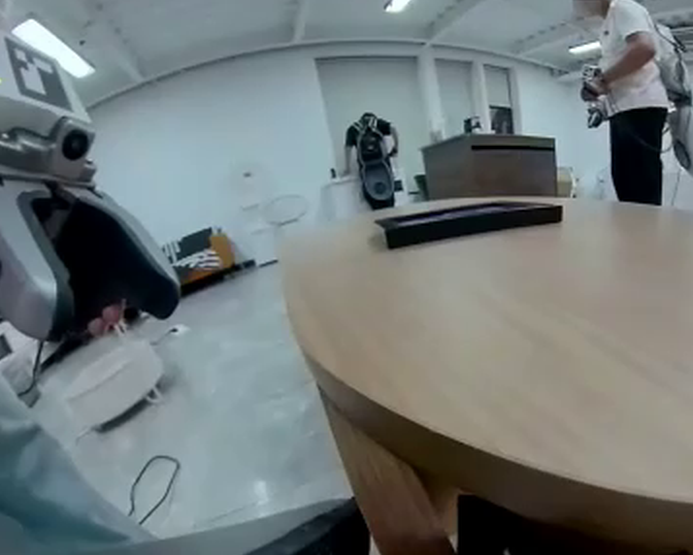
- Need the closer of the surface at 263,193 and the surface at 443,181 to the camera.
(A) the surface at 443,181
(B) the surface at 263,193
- (A) the surface at 443,181
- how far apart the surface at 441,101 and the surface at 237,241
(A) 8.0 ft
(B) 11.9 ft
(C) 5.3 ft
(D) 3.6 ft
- (B) 11.9 ft
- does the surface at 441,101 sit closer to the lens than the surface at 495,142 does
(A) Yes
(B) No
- (B) No
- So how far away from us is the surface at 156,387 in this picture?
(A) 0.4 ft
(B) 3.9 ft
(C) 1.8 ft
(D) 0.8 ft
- (B) 3.9 ft
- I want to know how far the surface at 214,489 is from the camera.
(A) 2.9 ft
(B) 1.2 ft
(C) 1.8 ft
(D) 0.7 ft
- (C) 1.8 ft
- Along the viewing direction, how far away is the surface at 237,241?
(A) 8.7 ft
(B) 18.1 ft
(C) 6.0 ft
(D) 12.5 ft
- (D) 12.5 ft
